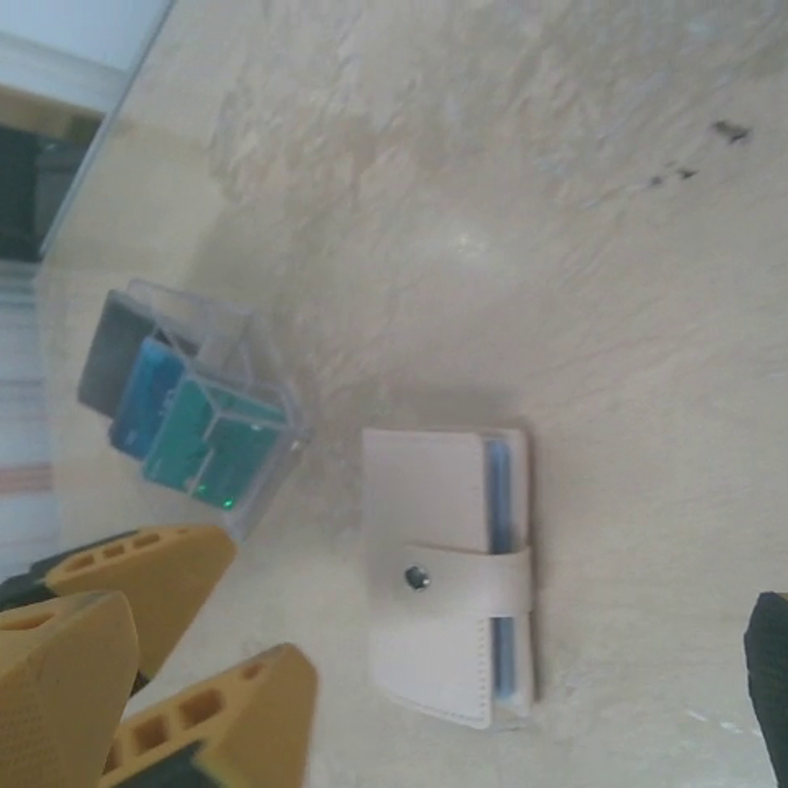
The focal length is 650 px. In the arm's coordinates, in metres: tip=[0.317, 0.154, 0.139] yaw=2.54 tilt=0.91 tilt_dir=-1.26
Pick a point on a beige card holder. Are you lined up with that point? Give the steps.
Beige card holder: pixel (439, 590)
Going straight down, the gripper lands at: (767, 521)
Gap right in the image ≈ -0.106 m
Gap up in the image ≈ -0.035 m
Image right, in the arm's axes = (cos(yaw), sin(yaw)) = (cos(2.54), sin(2.54)) = (-0.824, 0.566)
Image up, in the arm's axes = (-sin(yaw), cos(yaw)) = (-0.566, -0.824)
Move = gap right * image right + gap up * image up = -0.106 * (-0.824, 0.566) + (-0.035) * (-0.566, -0.824) = (0.107, -0.031) m
Target = tip + move = (0.317, 0.154) + (0.107, -0.031) = (0.424, 0.123) m
Length of the move = sqrt(0.107^2 + (-0.031)^2) = 0.111 m
Lined up (within 0.02 m)? 0.111 >= 0.02, so no
